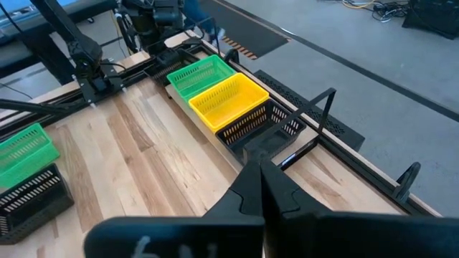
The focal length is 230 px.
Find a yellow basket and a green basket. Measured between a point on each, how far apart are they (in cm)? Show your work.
Yellow basket: at (237, 95), depth ~ 60.8 cm
Green basket: at (198, 76), depth ~ 65.3 cm
Gap across the image ~ 12.5 cm
Depth gap = 65.3 - 60.8 = 4.5 cm
Straight-line distance = sqrt(gap across the image**2 + depth gap**2) = sqrt(12.5**2 + 4.5**2) = 13.3 cm
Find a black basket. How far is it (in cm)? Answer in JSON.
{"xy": [34, 201], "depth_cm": 53.6}
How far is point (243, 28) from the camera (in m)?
2.69
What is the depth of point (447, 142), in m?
1.48
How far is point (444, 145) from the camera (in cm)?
146.9
